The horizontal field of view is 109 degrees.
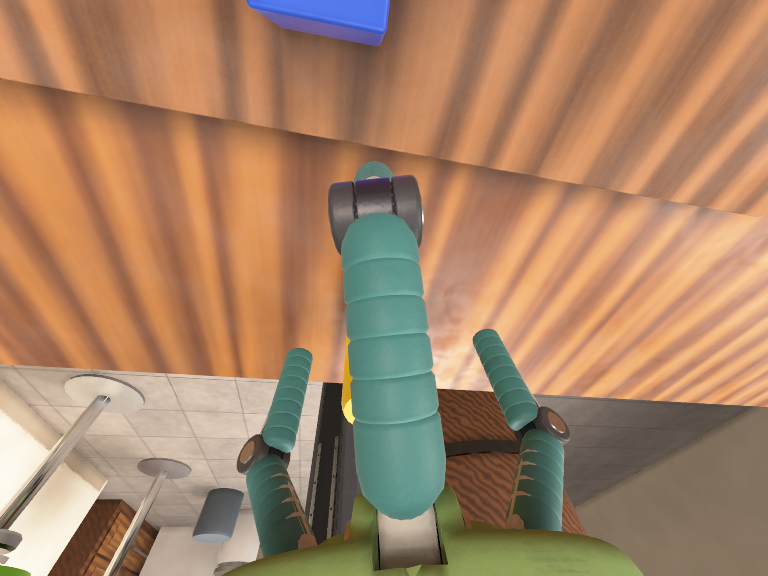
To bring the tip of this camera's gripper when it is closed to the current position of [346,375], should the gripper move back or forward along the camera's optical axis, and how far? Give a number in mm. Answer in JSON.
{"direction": "forward", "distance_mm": 75}

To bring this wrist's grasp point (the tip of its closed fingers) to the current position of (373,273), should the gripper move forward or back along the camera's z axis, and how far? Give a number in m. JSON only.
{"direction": "back", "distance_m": 0.090}

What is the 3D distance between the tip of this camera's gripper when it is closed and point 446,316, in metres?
0.167

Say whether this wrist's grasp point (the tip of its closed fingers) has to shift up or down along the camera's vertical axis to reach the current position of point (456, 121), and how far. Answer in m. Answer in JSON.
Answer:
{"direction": "up", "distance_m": 0.107}

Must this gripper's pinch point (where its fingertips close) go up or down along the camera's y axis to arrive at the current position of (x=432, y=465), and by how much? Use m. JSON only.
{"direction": "down", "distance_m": 0.016}

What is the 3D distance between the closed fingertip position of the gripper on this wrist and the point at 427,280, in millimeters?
130

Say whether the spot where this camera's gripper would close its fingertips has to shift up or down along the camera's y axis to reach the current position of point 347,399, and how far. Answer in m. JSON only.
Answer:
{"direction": "down", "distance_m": 0.070}

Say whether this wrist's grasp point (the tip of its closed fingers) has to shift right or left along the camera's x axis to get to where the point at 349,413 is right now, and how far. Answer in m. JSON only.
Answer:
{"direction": "left", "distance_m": 0.027}

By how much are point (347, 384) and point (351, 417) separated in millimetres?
27

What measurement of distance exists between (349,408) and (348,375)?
0.074ft

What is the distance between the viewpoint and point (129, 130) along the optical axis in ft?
0.569

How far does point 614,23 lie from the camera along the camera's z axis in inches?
5.58

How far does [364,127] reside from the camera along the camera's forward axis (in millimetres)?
164

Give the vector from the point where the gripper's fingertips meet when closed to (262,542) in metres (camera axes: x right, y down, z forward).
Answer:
(-0.037, 0.066, -0.052)

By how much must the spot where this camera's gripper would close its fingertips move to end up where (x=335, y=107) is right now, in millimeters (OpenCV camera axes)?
(-29, -111, 24)

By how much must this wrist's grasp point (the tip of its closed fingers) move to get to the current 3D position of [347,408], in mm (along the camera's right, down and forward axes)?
(-28, 78, 64)

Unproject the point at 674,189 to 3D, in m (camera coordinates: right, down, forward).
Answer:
(0.208, -0.070, 0.197)

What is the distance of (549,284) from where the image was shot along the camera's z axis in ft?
0.876

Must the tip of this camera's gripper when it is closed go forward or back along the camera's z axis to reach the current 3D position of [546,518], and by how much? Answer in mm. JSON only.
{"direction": "back", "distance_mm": 57}
